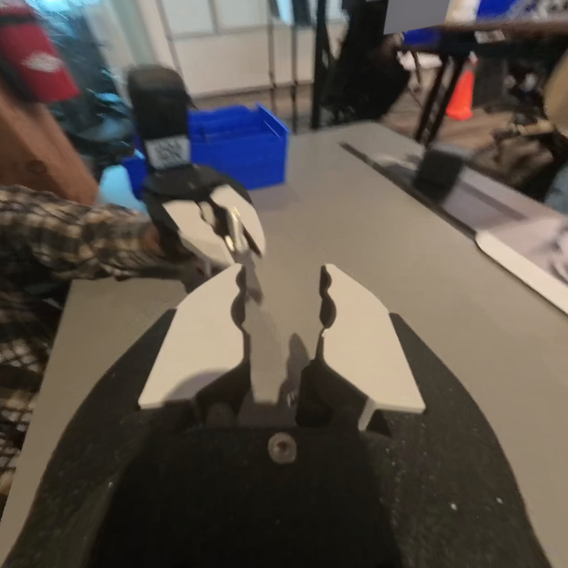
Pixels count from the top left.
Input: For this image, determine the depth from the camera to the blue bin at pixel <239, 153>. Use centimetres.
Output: 42.1 cm
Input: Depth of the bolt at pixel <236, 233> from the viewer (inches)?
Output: 7.3 in
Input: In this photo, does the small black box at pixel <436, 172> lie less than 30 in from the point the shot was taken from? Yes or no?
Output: yes
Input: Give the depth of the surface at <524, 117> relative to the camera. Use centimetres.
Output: 231.6 cm
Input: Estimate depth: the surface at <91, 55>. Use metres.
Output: 2.402 m
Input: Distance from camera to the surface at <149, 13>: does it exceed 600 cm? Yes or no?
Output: no
